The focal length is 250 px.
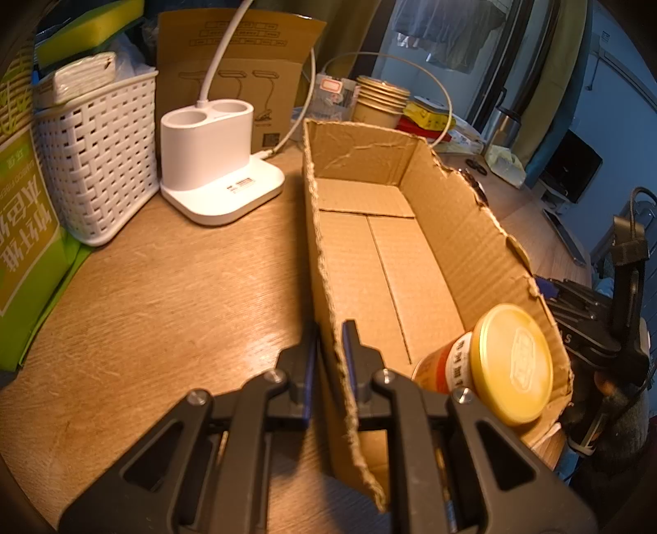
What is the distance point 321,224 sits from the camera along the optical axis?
0.680 feet

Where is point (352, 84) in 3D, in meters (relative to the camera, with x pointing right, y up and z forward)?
(0.030, 0.205, 0.232)

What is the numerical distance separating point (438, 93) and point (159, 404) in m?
2.62

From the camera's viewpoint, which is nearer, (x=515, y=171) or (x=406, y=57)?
(x=515, y=171)

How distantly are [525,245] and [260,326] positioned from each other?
0.39 metres

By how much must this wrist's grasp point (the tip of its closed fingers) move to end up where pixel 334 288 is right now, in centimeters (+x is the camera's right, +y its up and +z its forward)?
(0.6, 1.9, 3.9)

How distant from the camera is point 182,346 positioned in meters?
0.12

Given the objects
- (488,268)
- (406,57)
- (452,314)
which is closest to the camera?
(488,268)

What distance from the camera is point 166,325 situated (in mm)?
124

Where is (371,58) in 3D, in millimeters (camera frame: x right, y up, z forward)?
(109, 492, 440)

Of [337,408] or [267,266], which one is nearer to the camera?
[337,408]

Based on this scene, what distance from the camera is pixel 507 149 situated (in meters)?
0.47

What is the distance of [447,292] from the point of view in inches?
7.36

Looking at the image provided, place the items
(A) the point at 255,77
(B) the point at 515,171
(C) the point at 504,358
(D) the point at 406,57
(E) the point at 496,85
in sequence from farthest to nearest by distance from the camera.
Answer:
(D) the point at 406,57 → (E) the point at 496,85 → (B) the point at 515,171 → (A) the point at 255,77 → (C) the point at 504,358

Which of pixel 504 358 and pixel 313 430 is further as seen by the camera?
pixel 313 430

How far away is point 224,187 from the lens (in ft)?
0.65

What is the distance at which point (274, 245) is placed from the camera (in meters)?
0.18

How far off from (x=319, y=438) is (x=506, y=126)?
76.8 cm

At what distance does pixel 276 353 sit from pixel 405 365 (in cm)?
7.9

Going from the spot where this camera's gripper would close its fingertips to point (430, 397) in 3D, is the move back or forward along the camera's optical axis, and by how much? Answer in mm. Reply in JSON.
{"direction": "back", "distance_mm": 60}

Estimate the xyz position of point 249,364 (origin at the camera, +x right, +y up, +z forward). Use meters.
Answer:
(-0.041, -0.054, 0.125)

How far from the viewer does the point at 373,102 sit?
0.862 ft

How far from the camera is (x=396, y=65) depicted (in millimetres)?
1763

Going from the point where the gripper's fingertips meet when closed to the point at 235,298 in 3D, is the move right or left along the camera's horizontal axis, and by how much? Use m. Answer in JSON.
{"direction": "left", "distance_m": 0.056}

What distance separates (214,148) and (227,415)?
0.20m

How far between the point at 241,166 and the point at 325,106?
0.12m

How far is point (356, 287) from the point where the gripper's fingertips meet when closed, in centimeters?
5.3
